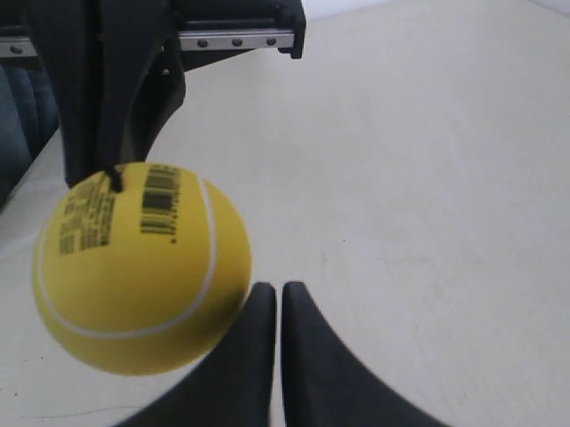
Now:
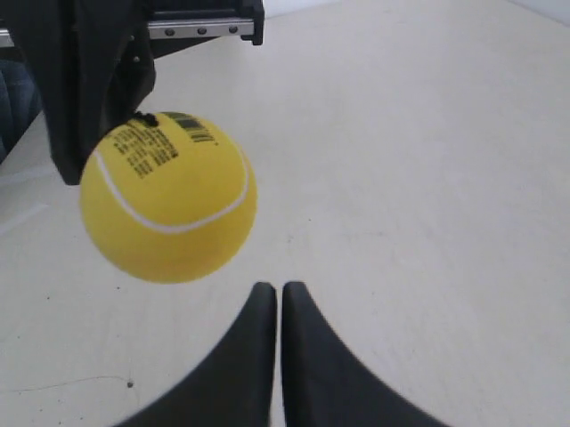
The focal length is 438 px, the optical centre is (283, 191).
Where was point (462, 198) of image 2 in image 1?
[511, 222]
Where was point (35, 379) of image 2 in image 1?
[58, 406]
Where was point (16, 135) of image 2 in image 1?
[42, 141]
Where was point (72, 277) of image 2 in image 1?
hidden
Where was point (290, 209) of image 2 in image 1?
[323, 228]
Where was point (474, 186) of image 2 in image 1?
[523, 208]
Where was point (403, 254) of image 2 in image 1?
[449, 283]
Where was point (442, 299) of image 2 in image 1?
[494, 336]
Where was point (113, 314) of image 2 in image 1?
hidden
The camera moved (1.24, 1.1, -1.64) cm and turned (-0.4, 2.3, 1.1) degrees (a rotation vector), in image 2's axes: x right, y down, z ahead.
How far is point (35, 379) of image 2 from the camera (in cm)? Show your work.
In image 1: (58, 406)
Lens distortion: small
Without the rotation = (58, 406) rotated by (0.4, -2.3, -1.1) degrees = (40, 411)
Parallax in y = 411 - 379 = 32 px
Pixels from centre = 411 - 191 = 220 px
Depth = (focal length * move down - pixels from centre * move ahead) / parallax = (438 * 1.1 - 220 * (-1.64)) / 32 = (481.8 - (-360.8)) / 32 = 842.6 / 32 = 26.3 cm
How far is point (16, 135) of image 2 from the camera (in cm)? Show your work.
In image 1: (42, 141)
Lens distortion: small
Without the rotation = (42, 141) rotated by (0.4, -2.3, -1.1) degrees = (17, 142)
Parallax in y = 142 - 135 = 7 px, too small to triangulate
Estimated depth ≈ 59.8 cm
